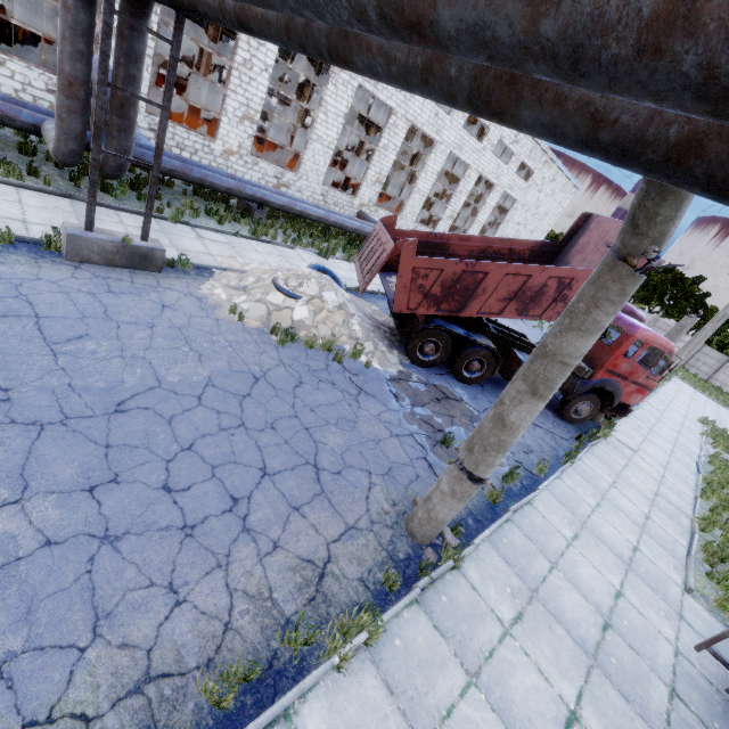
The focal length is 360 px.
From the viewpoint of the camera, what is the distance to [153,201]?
7750 millimetres

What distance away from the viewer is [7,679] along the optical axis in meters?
2.73

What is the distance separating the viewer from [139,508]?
4.12m

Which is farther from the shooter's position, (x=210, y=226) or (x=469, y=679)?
(x=210, y=226)

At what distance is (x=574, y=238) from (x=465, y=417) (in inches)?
285

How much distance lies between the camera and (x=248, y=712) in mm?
3168

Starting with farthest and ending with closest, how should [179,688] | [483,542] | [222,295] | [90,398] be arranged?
[222,295] → [483,542] → [90,398] → [179,688]

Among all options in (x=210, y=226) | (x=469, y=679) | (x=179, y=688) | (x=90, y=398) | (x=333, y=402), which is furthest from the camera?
(x=210, y=226)

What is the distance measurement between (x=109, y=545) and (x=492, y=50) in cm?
498

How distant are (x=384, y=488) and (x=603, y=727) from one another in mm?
3860

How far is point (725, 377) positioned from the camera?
146ft

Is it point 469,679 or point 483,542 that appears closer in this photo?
point 469,679

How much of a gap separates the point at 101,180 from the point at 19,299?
6748mm

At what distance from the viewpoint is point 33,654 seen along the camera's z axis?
2893 millimetres

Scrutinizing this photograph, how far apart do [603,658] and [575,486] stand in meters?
4.36

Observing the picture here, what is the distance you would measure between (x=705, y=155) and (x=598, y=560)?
7721 mm

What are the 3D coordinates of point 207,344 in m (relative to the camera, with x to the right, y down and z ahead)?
(-3.06, -0.39, 7.13)

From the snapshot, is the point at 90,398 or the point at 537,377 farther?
the point at 90,398

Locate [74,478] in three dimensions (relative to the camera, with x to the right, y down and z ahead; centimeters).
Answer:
(-324, 128, 408)

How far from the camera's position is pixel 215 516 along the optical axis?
4438mm

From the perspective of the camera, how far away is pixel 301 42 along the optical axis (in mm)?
3844

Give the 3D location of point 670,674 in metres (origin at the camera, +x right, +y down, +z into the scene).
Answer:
(4.66, 4.73, 5.55)

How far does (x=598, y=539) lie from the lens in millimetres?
7633
